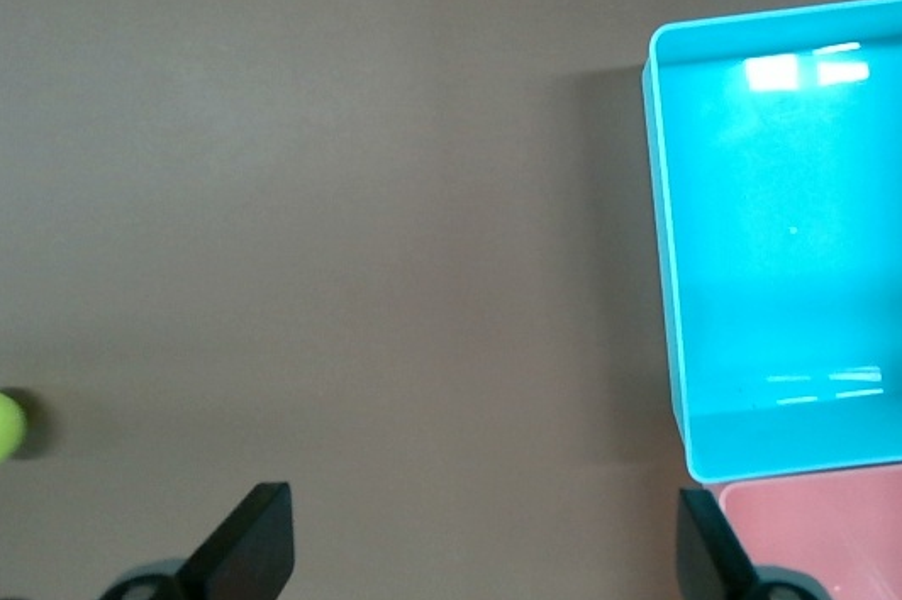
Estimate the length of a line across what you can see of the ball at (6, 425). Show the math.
Actual span: about 5.3 cm
Edge pixels: (6, 395), (6, 458)
Span in the image = 458 - 395 = 63 px
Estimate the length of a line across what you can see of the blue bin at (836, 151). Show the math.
Actual span: about 32.0 cm
Edge pixels: (827, 5), (870, 462)
Span in the image = sqrt((870 - 827)^2 + (462 - 5)^2) = 459 px
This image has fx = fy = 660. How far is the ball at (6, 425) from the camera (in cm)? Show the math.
Distance = focal length * actual span / span in the image = 660 * 5.3 / 63 = 55.5 cm
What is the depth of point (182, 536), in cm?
59.3
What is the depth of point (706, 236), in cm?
54.8
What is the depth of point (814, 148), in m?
0.54
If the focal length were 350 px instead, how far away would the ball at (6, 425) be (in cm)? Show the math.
Distance = focal length * actual span / span in the image = 350 * 5.3 / 63 = 29.4 cm
